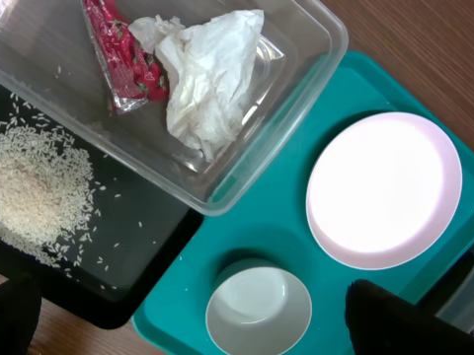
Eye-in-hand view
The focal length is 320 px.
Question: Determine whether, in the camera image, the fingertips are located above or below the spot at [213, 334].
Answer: above

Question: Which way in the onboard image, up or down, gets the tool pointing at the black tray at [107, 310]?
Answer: down

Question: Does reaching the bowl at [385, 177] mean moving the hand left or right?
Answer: right

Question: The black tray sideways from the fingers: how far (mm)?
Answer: 105 millimetres to the left

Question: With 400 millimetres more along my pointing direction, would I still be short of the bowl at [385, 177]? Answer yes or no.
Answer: no

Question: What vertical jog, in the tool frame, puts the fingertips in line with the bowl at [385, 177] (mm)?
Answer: 95 millimetres down

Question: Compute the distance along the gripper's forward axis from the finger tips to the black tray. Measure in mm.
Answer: approximately 205 millimetres

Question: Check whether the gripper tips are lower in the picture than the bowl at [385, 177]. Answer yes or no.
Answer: yes

